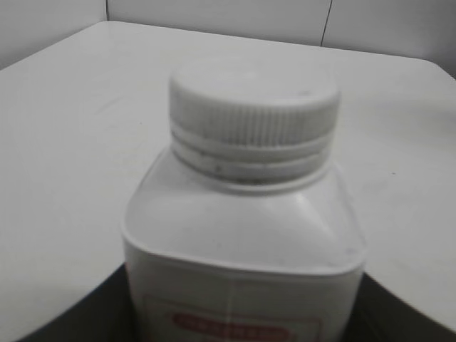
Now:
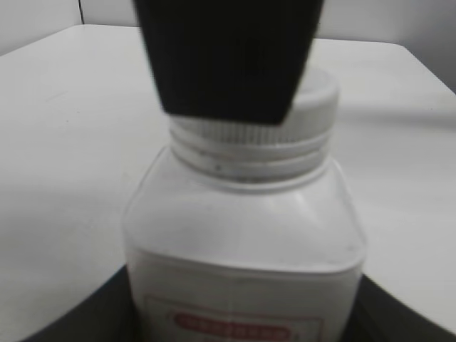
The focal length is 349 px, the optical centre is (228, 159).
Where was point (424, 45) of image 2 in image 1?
[450, 62]
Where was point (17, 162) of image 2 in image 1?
[96, 178]
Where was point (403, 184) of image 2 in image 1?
out of view
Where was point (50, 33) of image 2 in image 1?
[77, 28]
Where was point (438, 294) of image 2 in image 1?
out of view
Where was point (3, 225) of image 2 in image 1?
[108, 251]
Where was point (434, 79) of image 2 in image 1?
out of view
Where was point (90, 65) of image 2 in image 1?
[131, 68]
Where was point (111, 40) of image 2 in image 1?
[143, 40]
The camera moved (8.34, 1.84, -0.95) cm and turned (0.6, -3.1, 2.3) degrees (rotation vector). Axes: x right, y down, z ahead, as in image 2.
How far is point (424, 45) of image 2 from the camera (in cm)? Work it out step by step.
Same point in image 1: (450, 62)
Lens distortion: small
Corrected for the turn = (450, 62) rotated by (-0.6, 3.1, -2.3) degrees = (473, 53)
Disparity in x = 473 − 424 = 49 px
Pixels from centre = 473 − 228 = 245 px
Depth = (focal length × move right − pixels from centre × move ahead) / disparity = (349 × 8.34 − 245 × (-0.95)) / 49 = (2910.66 − (-232.75)) / 49 = 3143.41 / 49 = 64.2 cm
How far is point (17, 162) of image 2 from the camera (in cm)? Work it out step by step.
Same point in image 1: (96, 178)
Lens distortion: small
Corrected for the turn = (96, 178) rotated by (-0.6, 3.1, -2.3) degrees = (118, 186)
Disparity in x = 118 − 17 = 101 px
Pixels from centre = 118 − 228 = -110 px
Depth = (focal length × move right − pixels from centre × move ahead) / disparity = (349 × 8.34 − (-110) × (-0.95)) / 101 = (2910.66 − 104.5) / 101 = 2806.16 / 101 = 27.8 cm
